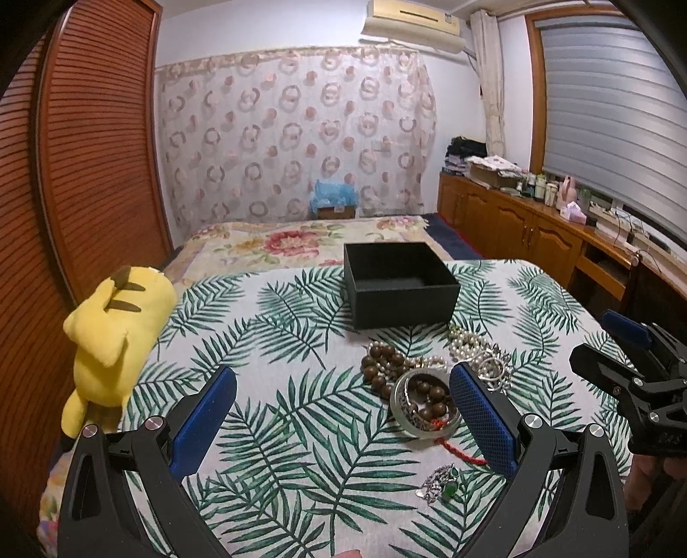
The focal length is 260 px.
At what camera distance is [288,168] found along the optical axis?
6.313 ft

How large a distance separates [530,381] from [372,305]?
0.206 m

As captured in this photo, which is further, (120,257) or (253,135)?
(253,135)

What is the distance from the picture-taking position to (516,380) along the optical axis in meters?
0.234

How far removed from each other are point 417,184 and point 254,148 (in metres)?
1.406

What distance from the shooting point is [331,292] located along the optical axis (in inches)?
14.88

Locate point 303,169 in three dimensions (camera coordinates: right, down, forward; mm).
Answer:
(-318, -992, 1961)

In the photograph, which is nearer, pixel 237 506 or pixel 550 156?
pixel 237 506

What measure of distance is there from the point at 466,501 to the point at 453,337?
192 mm

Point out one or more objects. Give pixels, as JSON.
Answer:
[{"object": "black box", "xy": [401, 283]}]

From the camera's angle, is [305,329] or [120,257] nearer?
[305,329]

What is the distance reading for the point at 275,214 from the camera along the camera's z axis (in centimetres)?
209.9

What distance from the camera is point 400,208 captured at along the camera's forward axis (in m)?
2.201

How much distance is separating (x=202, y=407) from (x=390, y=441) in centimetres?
16.8

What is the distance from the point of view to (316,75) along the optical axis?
5.071ft

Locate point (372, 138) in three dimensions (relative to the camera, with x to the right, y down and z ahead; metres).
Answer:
(0.237, -1.259, 1.898)

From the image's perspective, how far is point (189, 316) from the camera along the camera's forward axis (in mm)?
329

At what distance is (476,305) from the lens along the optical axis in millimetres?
348
